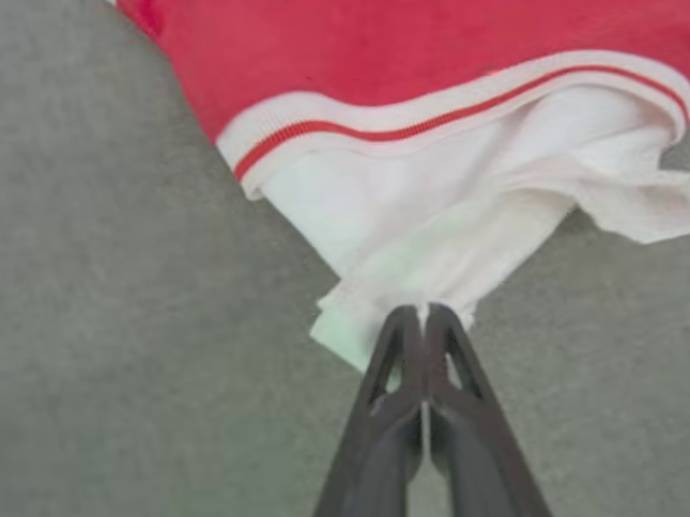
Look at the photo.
Does the spot at pixel [610, 268] sit beyond the 9in mark from the camera?
A: No
B: Yes
A: No
I want to know how far the spot at pixel [402, 102] is from the camera.
A: 6.0in
B: 9.9in
A: 6.0in
Could you estimate how far the spot at pixel [118, 381] is from the camera?
A: 3.2in
B: 6.9in
C: 14.5in
D: 1.5in
B: 6.9in
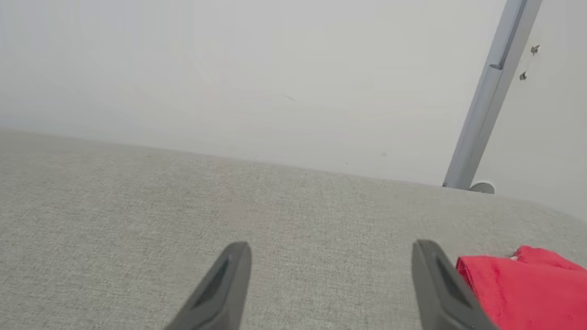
Does the red garment at [572, 329] sit beyond the 20in mark from the camera?
A: No
B: Yes
A: No
I want to know how far the spot at pixel [20, 48] is from the camera.
A: 22.0in
B: 31.3in
C: 44.5in
A: 22.0in
Could you estimate how far the spot at pixel [29, 271] is from the camera?
A: 10.0in
B: 6.3in
C: 15.8in
D: 4.0in
A: 10.0in
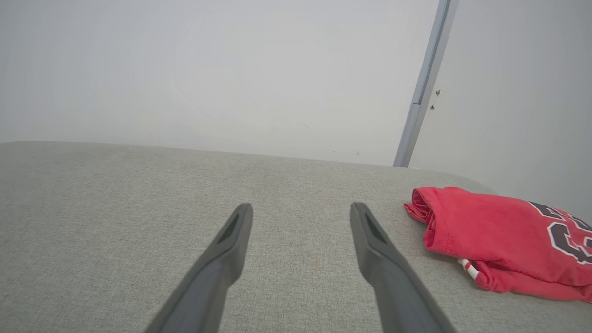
Does the spot at pixel [466, 216] sit beyond the 20in mark from the camera?
A: No
B: Yes
A: No
I want to know how far the garment at [505, 239] is from the camera.
A: 9.7in
B: 6.2in
C: 2.5in
D: 3.9in
A: 9.7in
Could you estimate how far the spot at pixel [275, 135] is from the camera?
A: 25.3in
B: 17.1in
A: 25.3in
